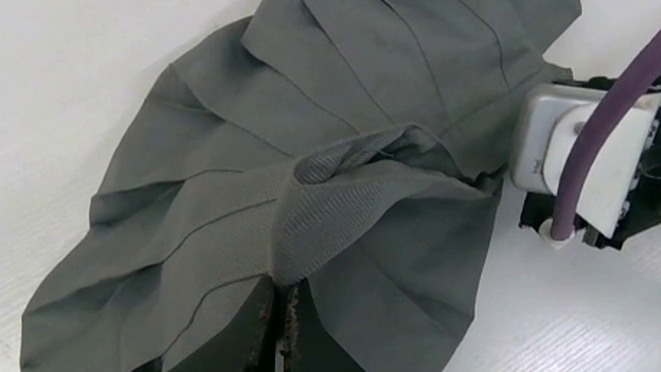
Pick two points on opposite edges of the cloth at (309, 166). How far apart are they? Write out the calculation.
True size ~ 23.4 cm
Opposite edges: (159, 81), (483, 265)
Size in the image = sqrt((483 - 159)**2 + (265 - 81)**2) = 373 px
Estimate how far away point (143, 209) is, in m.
0.34
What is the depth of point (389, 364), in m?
0.34
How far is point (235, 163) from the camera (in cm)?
33.4
